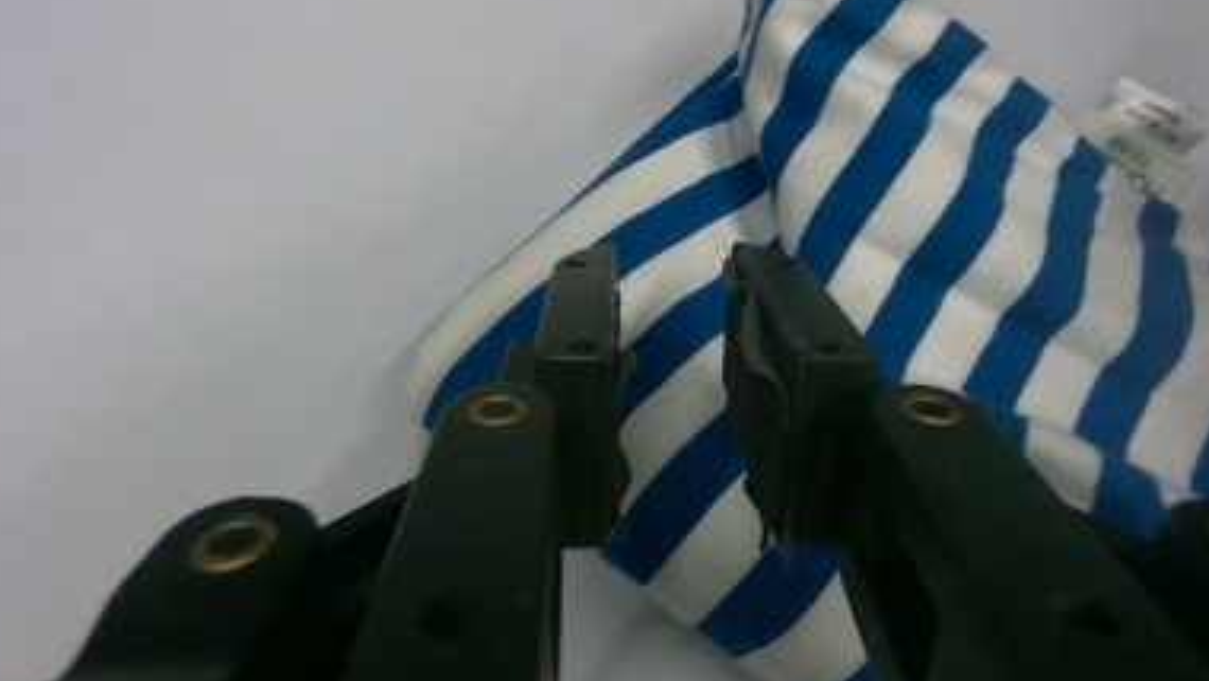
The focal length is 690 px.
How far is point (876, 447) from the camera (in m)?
0.071
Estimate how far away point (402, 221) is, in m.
0.147
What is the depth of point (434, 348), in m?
0.123
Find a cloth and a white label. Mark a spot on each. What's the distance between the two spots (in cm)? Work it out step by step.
Cloth: at (968, 221), depth: about 12.9 cm
White label: at (1150, 141), depth: about 16.1 cm
Difference in the image plane: about 6.4 cm
Depth difference = 16.1 - 12.9 = 3.2 cm
Total distance = sqrt(difference in the image plane^2 + depth difference^2) = sqrt(6.4^2 + 3.2^2) = 7.2 cm
